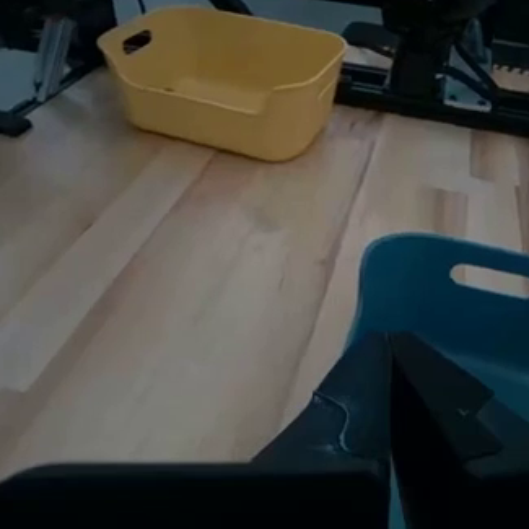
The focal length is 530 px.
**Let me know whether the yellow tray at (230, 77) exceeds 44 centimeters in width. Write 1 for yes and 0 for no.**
0

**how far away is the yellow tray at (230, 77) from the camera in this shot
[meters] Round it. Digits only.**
0.56

